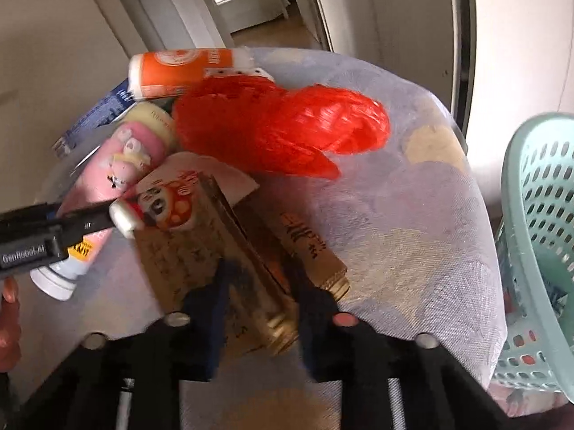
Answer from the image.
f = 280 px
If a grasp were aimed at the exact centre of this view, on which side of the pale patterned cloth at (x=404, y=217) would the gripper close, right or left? left
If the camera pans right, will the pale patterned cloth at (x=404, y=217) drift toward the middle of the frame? yes
